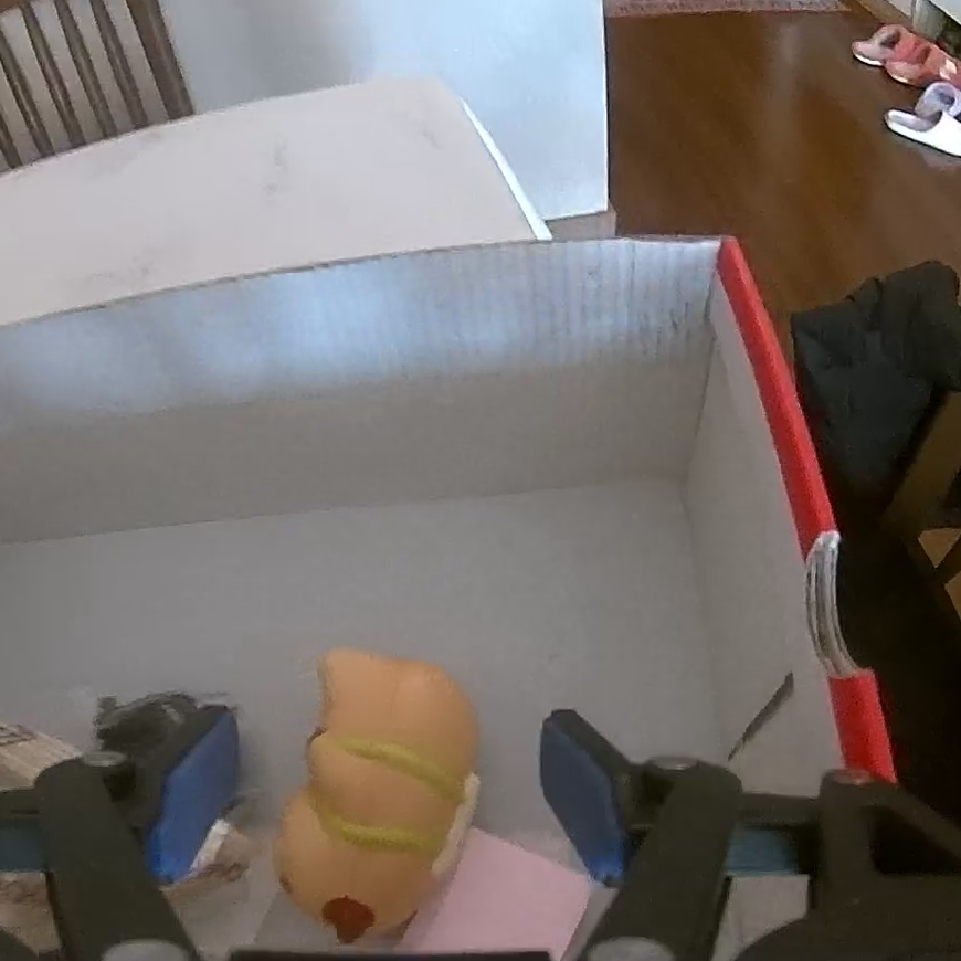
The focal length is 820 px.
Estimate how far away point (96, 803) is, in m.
0.082
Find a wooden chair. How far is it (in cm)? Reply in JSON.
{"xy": [24, 55], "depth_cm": 96.1}
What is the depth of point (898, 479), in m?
0.565
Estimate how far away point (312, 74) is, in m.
1.078
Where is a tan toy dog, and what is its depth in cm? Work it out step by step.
Position in the image: (389, 795)
Edge pixels: (304, 782), (471, 824)
Span in pixels = √((471 − 304)² + (824 − 782)²) = 172 px
True span ≈ 4.5 cm
Depth = focal length × true span / span in pixels = 820 × 4.5 / 172 = 21.5 cm
